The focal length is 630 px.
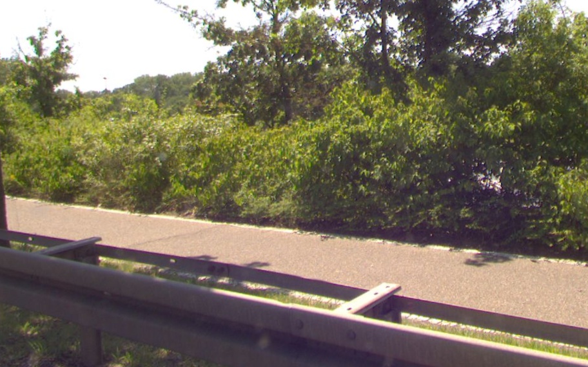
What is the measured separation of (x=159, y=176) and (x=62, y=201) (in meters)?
2.10

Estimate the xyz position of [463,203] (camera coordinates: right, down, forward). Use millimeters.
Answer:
(1729, 196, 6369)

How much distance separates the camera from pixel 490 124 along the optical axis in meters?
6.02

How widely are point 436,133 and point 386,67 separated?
293cm

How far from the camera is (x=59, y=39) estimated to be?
20.9 m

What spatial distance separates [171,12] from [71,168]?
760 centimetres

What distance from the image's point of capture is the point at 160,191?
9582 millimetres

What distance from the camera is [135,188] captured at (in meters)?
9.75

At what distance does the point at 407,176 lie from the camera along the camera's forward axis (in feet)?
21.6

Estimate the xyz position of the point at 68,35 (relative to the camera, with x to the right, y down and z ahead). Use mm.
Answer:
(-7400, -4742, 21405)

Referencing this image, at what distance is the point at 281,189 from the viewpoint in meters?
8.07

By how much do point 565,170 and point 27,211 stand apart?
7507mm

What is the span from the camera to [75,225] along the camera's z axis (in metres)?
8.48

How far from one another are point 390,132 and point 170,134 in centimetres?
434

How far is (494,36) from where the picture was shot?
894 centimetres

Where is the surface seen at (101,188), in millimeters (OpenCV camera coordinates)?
(-2896, 48, 10017)

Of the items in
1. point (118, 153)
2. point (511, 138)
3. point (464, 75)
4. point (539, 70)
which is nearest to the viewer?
point (511, 138)

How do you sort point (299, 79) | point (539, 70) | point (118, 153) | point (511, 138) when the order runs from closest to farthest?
point (511, 138) → point (539, 70) → point (118, 153) → point (299, 79)

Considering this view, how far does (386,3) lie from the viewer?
806 cm

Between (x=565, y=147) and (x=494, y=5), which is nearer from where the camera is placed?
(x=565, y=147)

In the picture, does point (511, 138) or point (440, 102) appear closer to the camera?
point (511, 138)

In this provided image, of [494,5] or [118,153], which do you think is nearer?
[494,5]

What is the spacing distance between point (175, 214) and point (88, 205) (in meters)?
1.87
